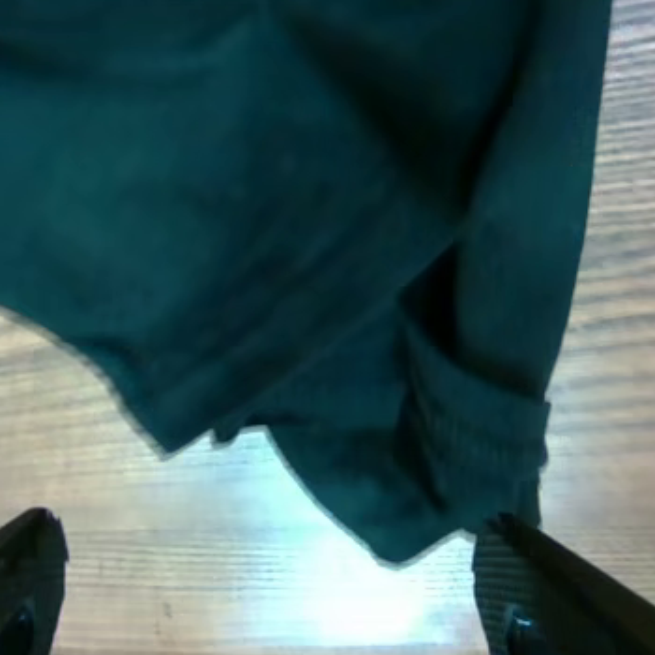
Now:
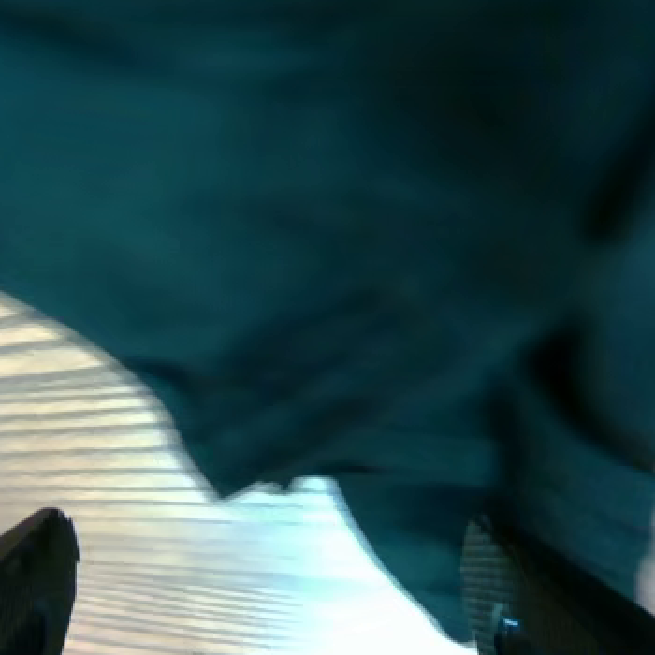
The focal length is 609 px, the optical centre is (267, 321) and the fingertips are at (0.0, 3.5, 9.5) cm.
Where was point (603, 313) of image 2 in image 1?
[474, 262]
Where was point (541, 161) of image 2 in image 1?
[411, 134]
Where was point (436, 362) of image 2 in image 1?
[340, 316]
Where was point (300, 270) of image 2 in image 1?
[216, 244]
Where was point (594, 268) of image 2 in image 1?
[463, 228]
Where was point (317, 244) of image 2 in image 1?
[228, 220]
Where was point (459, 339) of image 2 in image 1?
[356, 295]
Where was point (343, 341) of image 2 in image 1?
[259, 305]
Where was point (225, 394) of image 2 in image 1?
[165, 360]
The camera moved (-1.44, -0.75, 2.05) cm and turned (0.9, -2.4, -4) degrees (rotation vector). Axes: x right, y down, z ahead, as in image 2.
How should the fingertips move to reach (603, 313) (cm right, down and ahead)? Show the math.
Match in image 1: (474, 262)
Lens distortion: small
With the camera's turn undone = (474, 262) rotated by (-0.9, 2.4, 4) degrees = (506, 286)
Parallax in x = 506 - 603 = -97 px
Pixels from centre = 506 - 267 = 239 px
Depth = (focal length × move right - pixels from centre × move ahead) / parallax = (609 × (-1.44) - 239 × 2.05) / (-97) = (-876.96 - 489.95) / (-97) = -1366.91 / (-97) = 14.1 cm
Right of the camera = (x - centre x) × depth / focal length = (603 - 267) × 14.1 / 609 = 7.8 cm
Down from the camera = (y - centre y) × depth / focal length = (313 - 321) × 14.1 / 609 = -0.2 cm
Offset = (right, down, depth) - fingertips = (7.8, -0.2, 14.1) - (0.0, 3.5, 9.5) = (7.8, -3.7, 4.6) cm
Would closing now pinch that exact spot? no
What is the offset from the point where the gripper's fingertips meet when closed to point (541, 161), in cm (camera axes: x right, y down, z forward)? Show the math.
Match in image 1: (411, 134)
Lens distortion: small
With the camera's turn undone = (411, 134) rotated by (-0.9, 2.4, 4) degrees = (450, 154)
Parallax in x = 450 - 541 = -91 px
Pixels from centre = 450 - 267 = 183 px
Depth = (focal length × move right - pixels from centre × move ahead) / parallax = (609 × (-1.44) - 183 × 2.05) / (-91) = (-876.96 - 375.15) / (-91) = -1252.11 / (-91) = 13.8 cm
Right of the camera = (x - centre x) × depth / focal length = (541 - 267) × 13.8 / 609 = 6.2 cm
Down from the camera = (y - centre y) × depth / focal length = (161 - 321) × 13.8 / 609 = -3.6 cm
Offset = (right, down, depth) - fingertips = (6.2, -3.6, 13.8) - (0.0, 3.5, 9.5) = (6.2, -7.1, 4.3) cm
Would closing now pinch that exact spot? no
